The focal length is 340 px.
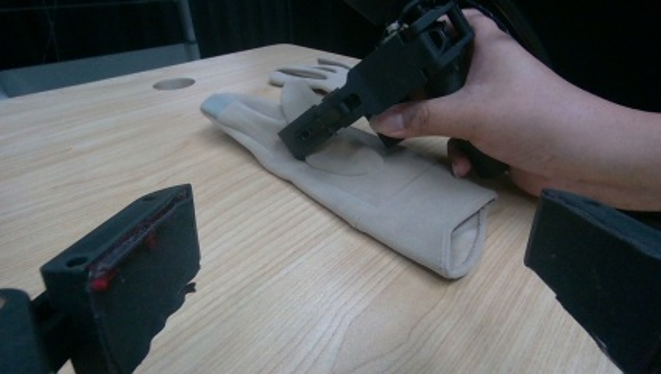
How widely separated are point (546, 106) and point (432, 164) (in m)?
0.082

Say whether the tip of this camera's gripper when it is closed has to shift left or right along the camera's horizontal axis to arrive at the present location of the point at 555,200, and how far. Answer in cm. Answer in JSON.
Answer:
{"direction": "right", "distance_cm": 4.4}

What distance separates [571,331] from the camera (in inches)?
5.61

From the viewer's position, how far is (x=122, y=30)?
4.518 ft

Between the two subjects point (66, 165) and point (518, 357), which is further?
point (66, 165)

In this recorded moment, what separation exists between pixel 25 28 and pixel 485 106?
1.632 m

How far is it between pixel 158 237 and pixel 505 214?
199 mm

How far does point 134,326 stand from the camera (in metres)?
0.066

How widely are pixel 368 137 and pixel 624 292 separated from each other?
0.209 metres

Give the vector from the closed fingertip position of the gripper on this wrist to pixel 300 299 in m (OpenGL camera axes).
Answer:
(-0.024, -0.045, -0.042)

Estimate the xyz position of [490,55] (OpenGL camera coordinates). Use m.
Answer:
(0.091, 0.074, -0.189)

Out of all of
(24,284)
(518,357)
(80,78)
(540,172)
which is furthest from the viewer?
(80,78)

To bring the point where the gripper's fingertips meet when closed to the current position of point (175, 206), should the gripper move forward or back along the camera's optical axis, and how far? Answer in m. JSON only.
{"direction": "back", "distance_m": 0.031}

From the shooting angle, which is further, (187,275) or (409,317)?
(409,317)

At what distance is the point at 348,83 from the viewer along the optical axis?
186mm

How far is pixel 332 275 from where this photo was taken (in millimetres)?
167

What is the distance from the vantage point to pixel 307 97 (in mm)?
253

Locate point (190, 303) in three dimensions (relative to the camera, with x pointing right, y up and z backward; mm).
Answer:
(-63, -53, -152)

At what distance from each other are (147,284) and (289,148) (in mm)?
179

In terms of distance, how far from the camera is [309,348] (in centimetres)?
13.5

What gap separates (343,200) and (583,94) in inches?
5.75

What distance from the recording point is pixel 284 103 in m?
0.254

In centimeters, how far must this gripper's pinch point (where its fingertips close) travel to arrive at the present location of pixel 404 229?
9.1

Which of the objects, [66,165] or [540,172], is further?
[66,165]

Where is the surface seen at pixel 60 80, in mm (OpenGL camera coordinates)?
(-1047, 414, -1302)

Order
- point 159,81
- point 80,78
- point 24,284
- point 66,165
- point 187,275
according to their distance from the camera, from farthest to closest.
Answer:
point 80,78 > point 159,81 > point 66,165 > point 24,284 > point 187,275

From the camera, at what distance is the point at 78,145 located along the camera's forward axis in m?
0.282
